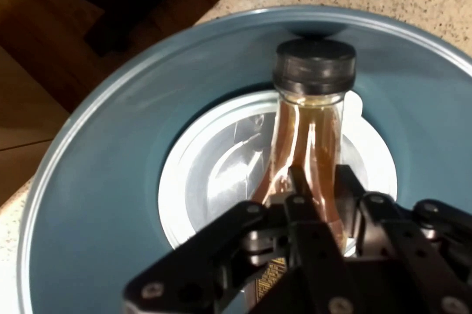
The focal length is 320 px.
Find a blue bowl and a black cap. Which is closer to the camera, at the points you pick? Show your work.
Blue bowl: pixel (449, 119), depth ≈ 20.8 cm
Black cap: pixel (315, 62), depth ≈ 15.0 cm
Compare the depths: 15.0 < 20.8
Closer to the camera: black cap
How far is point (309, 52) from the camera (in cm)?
15.3
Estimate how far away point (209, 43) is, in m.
0.155
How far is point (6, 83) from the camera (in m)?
0.847
